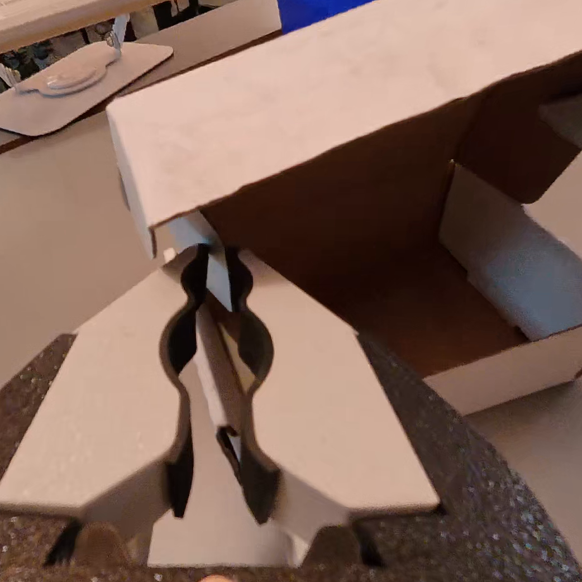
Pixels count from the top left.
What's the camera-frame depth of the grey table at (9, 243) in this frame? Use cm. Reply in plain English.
Seen from the camera, the grey table at (9, 243) lies at a depth of 32.0 cm.
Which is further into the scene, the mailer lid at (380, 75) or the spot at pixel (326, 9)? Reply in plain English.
In terms of distance to the camera, between the mailer lid at (380, 75) and the spot at pixel (326, 9) the larger belongs to the spot at pixel (326, 9).
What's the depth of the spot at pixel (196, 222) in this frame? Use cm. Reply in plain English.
The spot at pixel (196, 222) has a depth from the camera of 13.3 cm.
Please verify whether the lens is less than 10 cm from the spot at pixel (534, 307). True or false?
false
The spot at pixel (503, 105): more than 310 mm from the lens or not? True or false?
false
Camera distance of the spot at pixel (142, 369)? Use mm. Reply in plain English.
The spot at pixel (142, 369) sits 83 mm from the camera.
